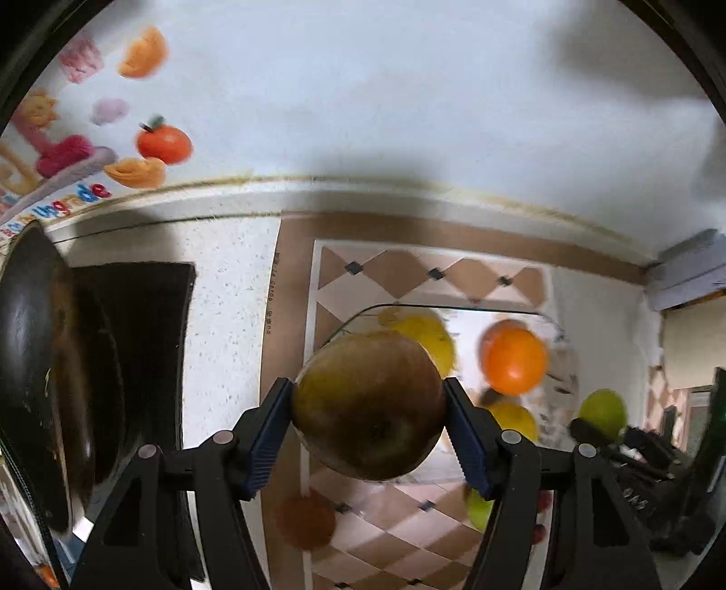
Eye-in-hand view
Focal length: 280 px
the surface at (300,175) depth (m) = 0.24
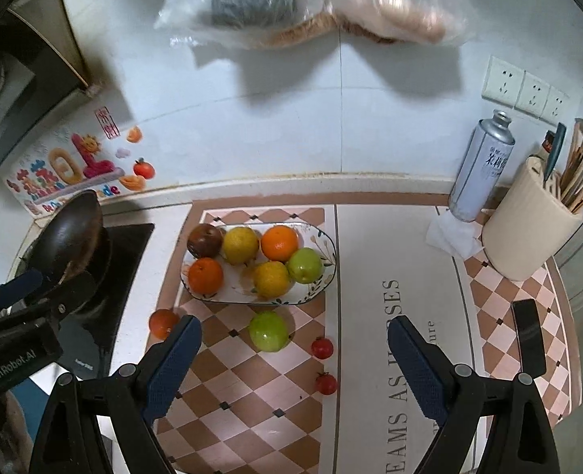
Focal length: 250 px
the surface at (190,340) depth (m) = 0.10
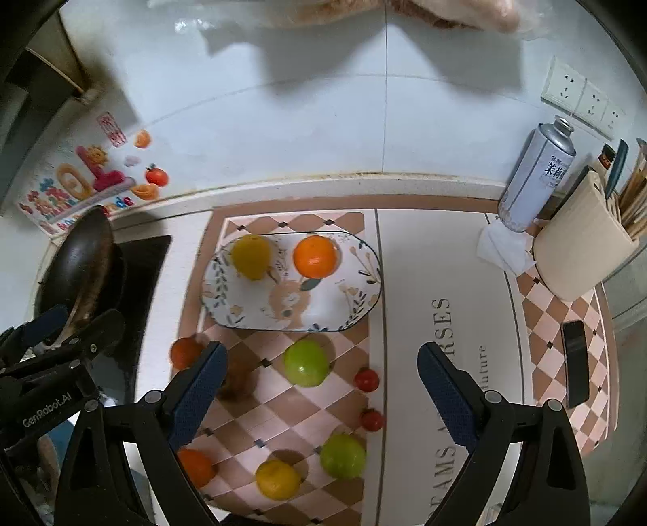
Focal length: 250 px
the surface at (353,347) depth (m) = 0.33
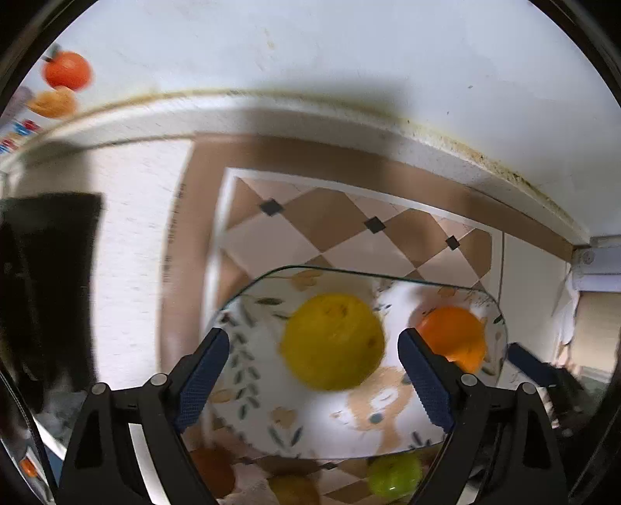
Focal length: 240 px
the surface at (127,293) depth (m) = 0.16
